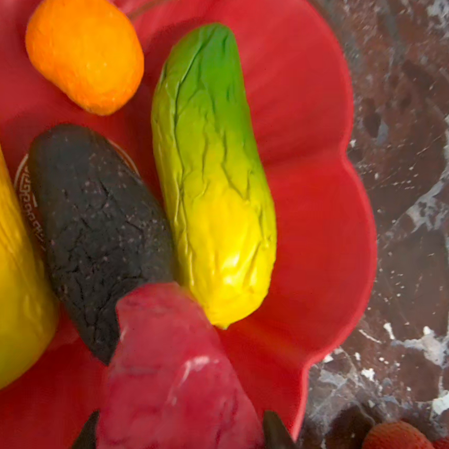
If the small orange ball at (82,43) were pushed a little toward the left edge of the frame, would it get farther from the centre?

yes

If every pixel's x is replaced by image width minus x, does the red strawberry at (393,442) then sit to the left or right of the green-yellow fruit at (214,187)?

left

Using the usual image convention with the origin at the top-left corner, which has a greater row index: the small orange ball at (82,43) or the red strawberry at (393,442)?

the red strawberry

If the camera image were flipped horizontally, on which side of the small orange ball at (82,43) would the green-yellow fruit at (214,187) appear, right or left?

left

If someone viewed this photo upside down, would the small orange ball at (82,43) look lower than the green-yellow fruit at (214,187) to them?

yes

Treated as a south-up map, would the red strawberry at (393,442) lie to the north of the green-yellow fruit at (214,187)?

yes

